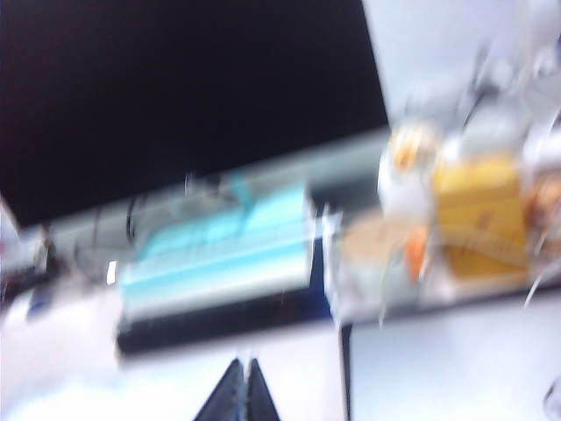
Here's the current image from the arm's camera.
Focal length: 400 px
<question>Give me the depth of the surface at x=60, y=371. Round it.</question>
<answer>About 54 cm</answer>
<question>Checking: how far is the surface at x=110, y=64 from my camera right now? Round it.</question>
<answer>About 46 cm</answer>
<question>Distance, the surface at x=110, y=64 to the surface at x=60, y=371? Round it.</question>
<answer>About 41 cm</answer>
